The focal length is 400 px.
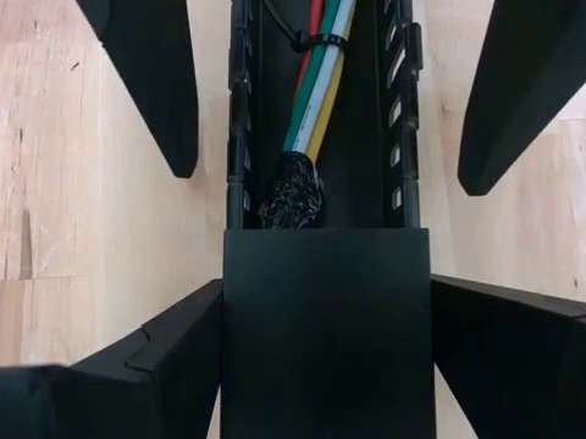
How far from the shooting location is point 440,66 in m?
0.153

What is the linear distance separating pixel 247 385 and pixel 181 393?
0.030 m

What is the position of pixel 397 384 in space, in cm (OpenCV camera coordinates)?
(2.4, 3.8, 9.0)

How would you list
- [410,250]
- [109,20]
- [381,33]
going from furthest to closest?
[381,33] → [410,250] → [109,20]

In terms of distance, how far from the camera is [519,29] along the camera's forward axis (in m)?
0.084

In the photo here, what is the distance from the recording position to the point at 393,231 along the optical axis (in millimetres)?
94

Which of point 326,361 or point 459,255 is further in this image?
point 459,255

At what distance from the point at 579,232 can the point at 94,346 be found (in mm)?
181

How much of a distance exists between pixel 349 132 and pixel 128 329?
10.9 centimetres

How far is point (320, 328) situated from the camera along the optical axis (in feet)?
0.304

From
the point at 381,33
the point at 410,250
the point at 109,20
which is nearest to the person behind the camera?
the point at 109,20

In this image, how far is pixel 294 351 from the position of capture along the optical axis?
92 mm

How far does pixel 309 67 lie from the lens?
13.9 centimetres

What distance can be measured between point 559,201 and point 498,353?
0.095 m

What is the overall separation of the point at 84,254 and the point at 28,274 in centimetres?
2.4

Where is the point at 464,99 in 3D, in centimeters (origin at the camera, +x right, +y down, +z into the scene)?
(6.5, -4.6, 15.1)

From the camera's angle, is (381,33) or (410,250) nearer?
(410,250)

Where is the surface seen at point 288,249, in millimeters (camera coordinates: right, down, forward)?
(-1, 7, 95)

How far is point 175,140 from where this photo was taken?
0.093 m

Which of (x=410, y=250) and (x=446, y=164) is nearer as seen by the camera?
(x=410, y=250)

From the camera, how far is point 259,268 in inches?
3.73

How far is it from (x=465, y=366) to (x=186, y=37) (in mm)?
99

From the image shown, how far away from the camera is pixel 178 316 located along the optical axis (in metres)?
0.077
